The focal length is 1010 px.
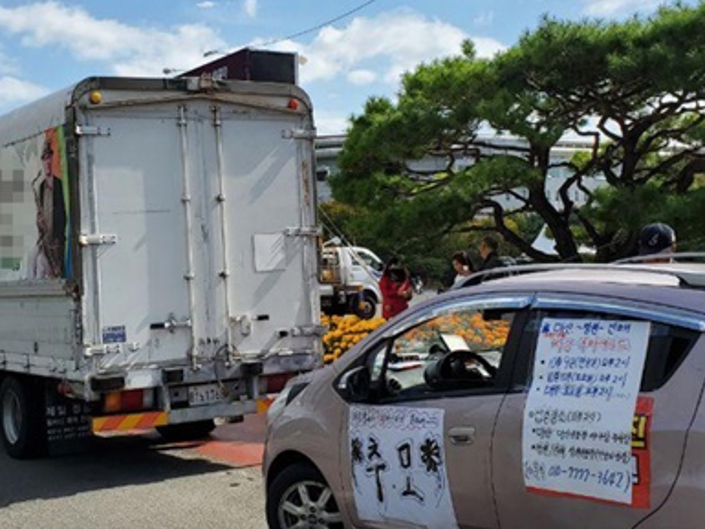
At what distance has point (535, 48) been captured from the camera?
45.8 ft

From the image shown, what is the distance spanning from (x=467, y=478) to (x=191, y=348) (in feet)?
14.3

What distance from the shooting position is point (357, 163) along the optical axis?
52.0 ft

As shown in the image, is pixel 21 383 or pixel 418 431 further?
pixel 21 383

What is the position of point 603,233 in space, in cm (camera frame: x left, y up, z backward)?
(-380, 47, -1527)

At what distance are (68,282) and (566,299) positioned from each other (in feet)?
16.1

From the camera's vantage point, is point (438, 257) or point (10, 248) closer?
point (10, 248)

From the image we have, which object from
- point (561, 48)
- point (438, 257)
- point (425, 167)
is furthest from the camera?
point (438, 257)

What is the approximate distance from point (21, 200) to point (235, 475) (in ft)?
9.97

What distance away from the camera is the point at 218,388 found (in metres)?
8.55

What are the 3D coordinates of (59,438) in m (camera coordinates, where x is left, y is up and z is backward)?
(2.67, -1.58, -9.17)

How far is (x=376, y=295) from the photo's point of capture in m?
26.2

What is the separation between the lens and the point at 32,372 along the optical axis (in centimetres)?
868

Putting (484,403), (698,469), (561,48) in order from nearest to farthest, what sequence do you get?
(698,469) → (484,403) → (561,48)

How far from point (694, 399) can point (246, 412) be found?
5.55 m

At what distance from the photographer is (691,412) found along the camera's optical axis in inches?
144

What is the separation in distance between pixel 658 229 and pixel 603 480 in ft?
12.5

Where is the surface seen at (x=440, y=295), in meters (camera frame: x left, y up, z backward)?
(-0.43, -0.15, -4.98)

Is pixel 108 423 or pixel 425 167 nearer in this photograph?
pixel 108 423

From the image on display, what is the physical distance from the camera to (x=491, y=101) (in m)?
13.8

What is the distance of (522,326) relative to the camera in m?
4.41

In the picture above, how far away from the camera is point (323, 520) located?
17.9ft

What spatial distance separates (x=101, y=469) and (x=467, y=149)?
336 inches
